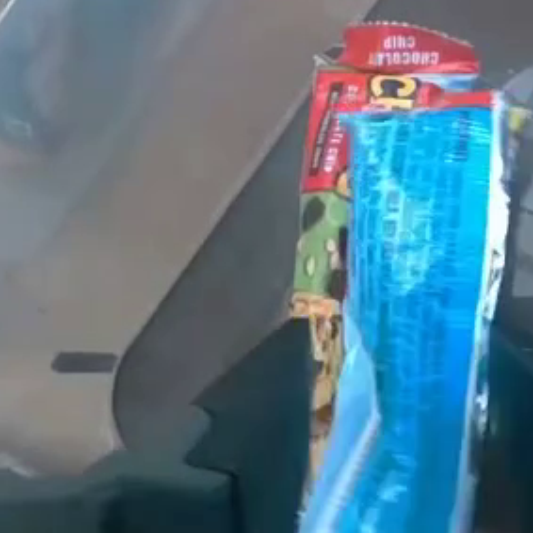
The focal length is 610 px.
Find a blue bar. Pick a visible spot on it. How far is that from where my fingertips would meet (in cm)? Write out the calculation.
Where the fingertips would meet: at (411, 355), depth ≈ 10.9 cm
Blue bar: at (402, 266), depth ≈ 10.5 cm
Ahead = object depth - fingertip depth = 10.5 - 10.9 = -0.4 cm
Right of the fingertips ≈ -0.2 cm
Down from the fingertips ≈ -1.6 cm
Distance = sqrt(ahead^2 + right^2 + down^2) = sqrt((-0.4)^2 + (-0.2)^2 + (-1.6)^2) = 1.7 cm
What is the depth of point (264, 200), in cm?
16.5
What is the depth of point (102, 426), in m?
0.17
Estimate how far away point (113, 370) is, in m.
0.17
